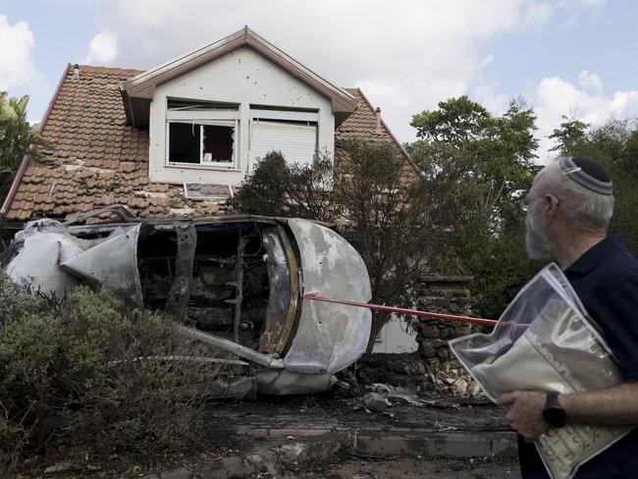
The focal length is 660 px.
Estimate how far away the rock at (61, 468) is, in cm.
434.0
